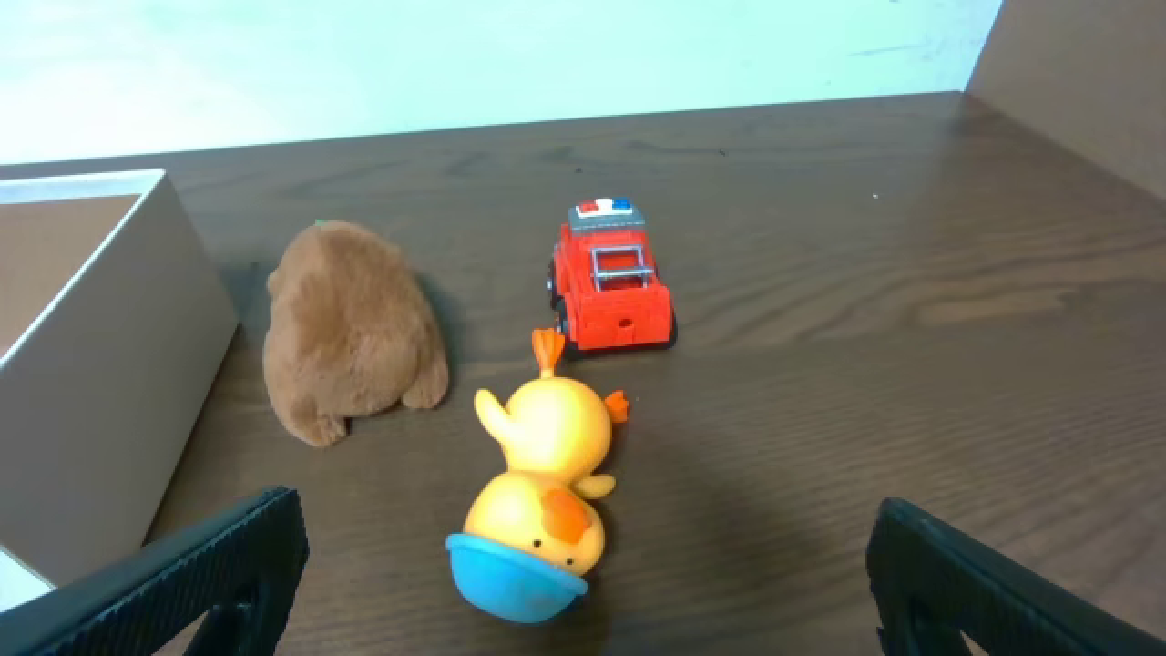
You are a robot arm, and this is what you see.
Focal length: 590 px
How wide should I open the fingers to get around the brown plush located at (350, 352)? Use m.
0.08 metres.
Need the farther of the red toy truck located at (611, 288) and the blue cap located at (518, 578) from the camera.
The red toy truck.
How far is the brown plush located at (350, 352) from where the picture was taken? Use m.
0.28 metres.
